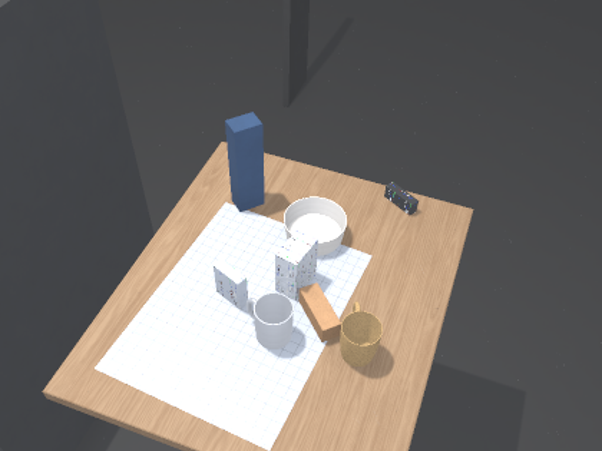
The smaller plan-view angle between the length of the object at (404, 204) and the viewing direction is 43°.
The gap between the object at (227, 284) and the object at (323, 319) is 100 millimetres.
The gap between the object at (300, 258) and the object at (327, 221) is 28 millimetres.
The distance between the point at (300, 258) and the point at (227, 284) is 152 millimetres.
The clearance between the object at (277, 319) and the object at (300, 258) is 54 millimetres.
